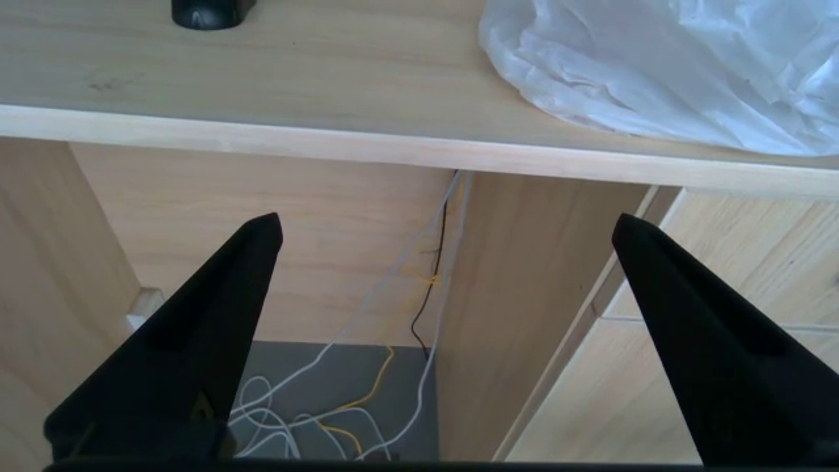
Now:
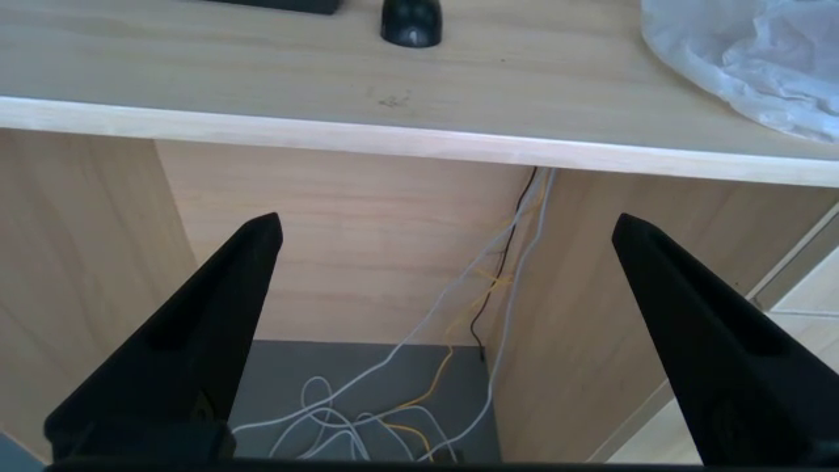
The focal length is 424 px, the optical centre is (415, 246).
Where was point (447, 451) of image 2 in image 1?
[383, 454]
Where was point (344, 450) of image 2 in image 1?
[278, 452]
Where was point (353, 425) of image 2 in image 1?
[288, 427]
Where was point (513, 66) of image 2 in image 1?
[292, 52]
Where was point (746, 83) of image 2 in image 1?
[534, 66]
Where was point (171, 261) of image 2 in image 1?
[91, 257]
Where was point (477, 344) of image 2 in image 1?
[420, 345]
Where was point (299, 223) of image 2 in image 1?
[228, 220]
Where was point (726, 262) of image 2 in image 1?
[575, 263]
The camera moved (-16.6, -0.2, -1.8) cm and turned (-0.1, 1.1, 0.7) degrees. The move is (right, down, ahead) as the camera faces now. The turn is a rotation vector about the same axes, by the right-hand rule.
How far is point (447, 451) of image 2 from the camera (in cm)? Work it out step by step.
In image 1: (383, 454)
Lens distortion: small
Corrected for the turn = (383, 454) rotated by (0.1, -1.1, -0.7) degrees = (377, 454)
Shift in x = 377 - 447 = -70 px
Pixels from centre = 377 - 415 = -38 px
Depth = (focal length * move right - pixels from centre * move ahead) / shift = (424 * (-16.6) - (-38) * (-1.8)) / (-70) = (-7038.4 - 68.4) / (-70) = -7106.8 / (-70) = 101.5 cm
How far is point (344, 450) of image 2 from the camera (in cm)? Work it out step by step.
In image 1: (278, 452)
Lens distortion: small
Corrected for the turn = (278, 452) rotated by (0.1, -1.1, -0.7) degrees = (272, 454)
Shift in x = 272 - 344 = -72 px
Pixels from centre = 272 - 415 = -143 px
Depth = (focal length * move right - pixels from centre * move ahead) / shift = (424 * (-16.6) - (-143) * (-1.8)) / (-72) = (-7038.4 - 257.4) / (-72) = -7295.8 / (-72) = 101.3 cm
